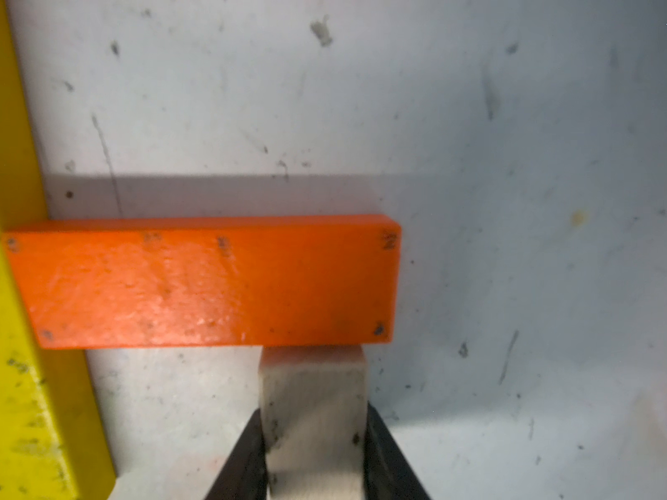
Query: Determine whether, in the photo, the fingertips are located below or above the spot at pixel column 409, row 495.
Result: The fingertips appear above the spot at pixel column 409, row 495 in the photo.
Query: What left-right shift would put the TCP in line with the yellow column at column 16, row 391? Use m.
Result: Roughly 0.078 metres left for the yellow column at column 16, row 391.
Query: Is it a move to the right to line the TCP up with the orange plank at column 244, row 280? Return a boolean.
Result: False
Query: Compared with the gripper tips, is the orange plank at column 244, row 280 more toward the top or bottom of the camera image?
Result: The orange plank at column 244, row 280 is closer to the top edge than the gripper tips.
